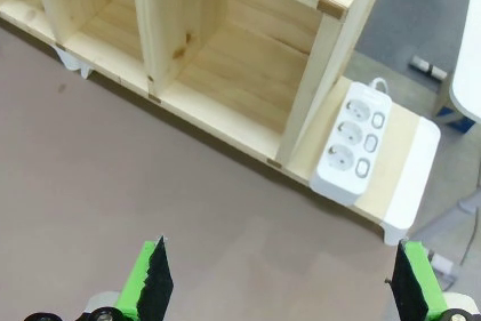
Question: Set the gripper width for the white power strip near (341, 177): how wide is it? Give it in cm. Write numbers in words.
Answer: seven centimetres

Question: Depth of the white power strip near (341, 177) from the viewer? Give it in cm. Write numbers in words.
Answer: fifty-one centimetres

